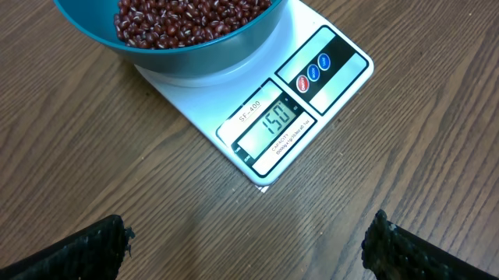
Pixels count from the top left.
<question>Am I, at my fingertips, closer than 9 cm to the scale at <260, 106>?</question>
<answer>Nope.</answer>
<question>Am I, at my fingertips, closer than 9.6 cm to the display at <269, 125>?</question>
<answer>Nope.</answer>
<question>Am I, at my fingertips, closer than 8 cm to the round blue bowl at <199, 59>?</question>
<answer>Nope.</answer>
